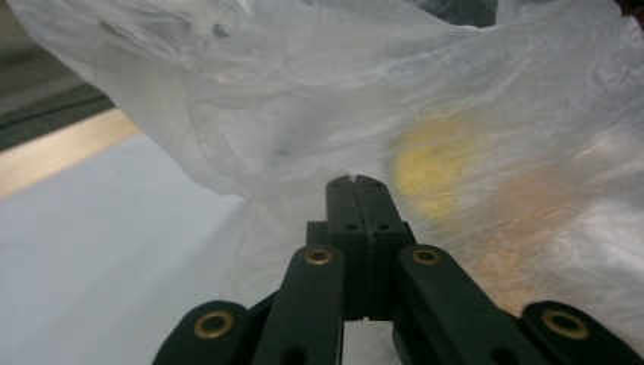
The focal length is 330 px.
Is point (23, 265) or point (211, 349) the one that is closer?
point (211, 349)

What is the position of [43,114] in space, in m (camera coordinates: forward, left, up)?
(1.257, 1.073, 0.261)

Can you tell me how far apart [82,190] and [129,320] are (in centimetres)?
12.0

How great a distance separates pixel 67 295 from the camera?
7.98 inches

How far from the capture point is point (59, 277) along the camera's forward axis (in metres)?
0.209

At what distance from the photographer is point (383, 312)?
3.24 inches

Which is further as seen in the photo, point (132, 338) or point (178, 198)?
point (178, 198)

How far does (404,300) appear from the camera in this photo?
0.072 m

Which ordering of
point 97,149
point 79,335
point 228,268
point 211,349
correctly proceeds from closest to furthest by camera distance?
point 211,349
point 79,335
point 228,268
point 97,149

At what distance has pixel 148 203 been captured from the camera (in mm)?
263

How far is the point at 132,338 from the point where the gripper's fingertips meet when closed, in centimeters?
16.9

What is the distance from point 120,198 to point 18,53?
70.82 inches

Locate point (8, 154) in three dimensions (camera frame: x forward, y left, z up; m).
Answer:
(0.289, 0.277, 0.025)

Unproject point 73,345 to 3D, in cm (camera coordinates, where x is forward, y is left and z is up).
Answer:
(18.5, 14.1, -9.2)

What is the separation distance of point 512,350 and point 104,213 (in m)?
0.278

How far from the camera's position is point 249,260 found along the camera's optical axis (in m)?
0.246

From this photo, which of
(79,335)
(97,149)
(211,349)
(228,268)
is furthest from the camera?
(97,149)

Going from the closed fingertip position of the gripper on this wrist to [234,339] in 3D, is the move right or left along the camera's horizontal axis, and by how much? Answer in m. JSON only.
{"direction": "left", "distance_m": 0.024}

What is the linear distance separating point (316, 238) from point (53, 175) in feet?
0.913

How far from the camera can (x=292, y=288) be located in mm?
62

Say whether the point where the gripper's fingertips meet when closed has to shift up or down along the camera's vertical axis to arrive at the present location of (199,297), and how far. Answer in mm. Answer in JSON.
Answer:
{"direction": "down", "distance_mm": 69}

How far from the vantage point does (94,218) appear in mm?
244

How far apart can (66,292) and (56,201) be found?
0.264 feet

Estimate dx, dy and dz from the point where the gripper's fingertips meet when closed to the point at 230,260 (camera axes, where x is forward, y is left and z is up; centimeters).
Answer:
(13.0, 7.8, -5.0)

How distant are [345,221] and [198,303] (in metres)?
0.173

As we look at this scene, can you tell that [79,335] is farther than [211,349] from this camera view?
Yes

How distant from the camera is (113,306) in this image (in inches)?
8.03
